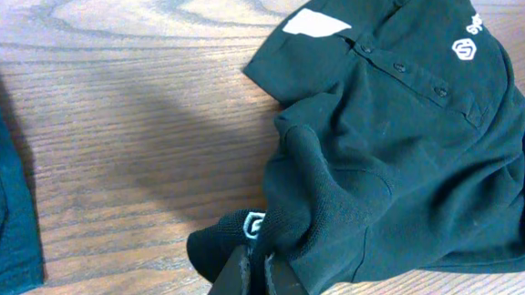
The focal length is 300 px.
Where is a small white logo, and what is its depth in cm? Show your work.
Pixel: (463, 45)
Opposite edges: (452, 49), (476, 49)
Size in the image = 476 - 452 = 24 px
Actual size ≈ 2.4 cm
Depth = focal length * actual size / size in the image = 300 * 2.4 / 24 = 30.0 cm
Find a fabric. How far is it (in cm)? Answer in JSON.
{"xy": [4, 263], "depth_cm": 18.6}
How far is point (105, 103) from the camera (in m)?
0.247
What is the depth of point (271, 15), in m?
0.326
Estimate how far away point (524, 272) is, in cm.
28.6
